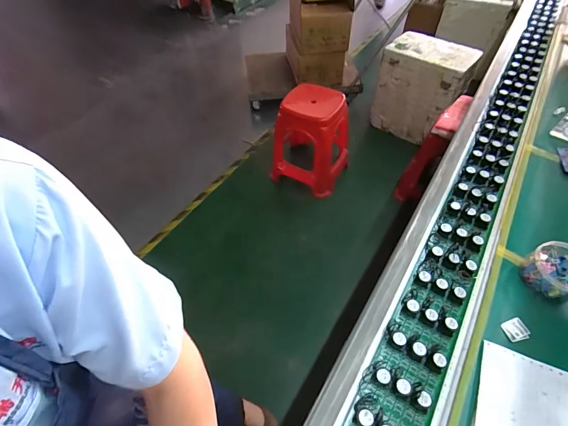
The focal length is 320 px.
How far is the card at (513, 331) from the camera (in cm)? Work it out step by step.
Endpoints: (509, 319), (522, 340)
Actual span ~ 4.2 cm
Span in the image = sqrt((522 - 509)**2 + (340 - 319)**2) = 25 px
Depth = focal length * actual span / span in the image = 320 * 4.2 / 25 = 53.8 cm
